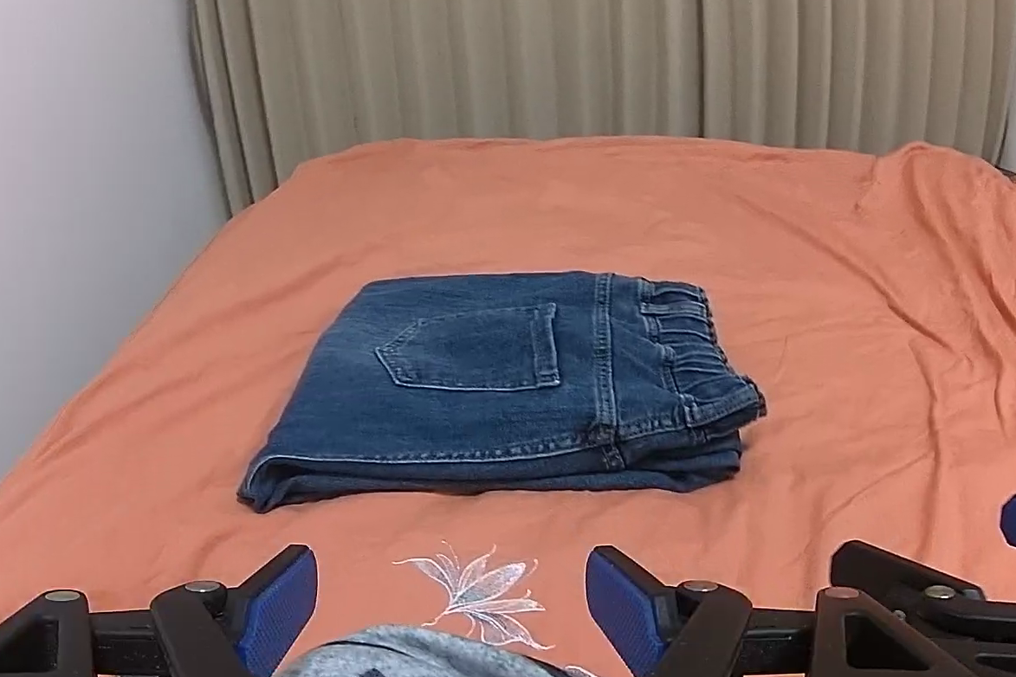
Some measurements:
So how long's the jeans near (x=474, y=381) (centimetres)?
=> ~37.3 centimetres
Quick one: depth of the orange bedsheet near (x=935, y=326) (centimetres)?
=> ~59.8 centimetres
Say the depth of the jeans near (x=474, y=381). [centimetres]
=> ~52.1 centimetres
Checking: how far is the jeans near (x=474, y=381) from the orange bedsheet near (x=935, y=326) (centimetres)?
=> ~55.8 centimetres
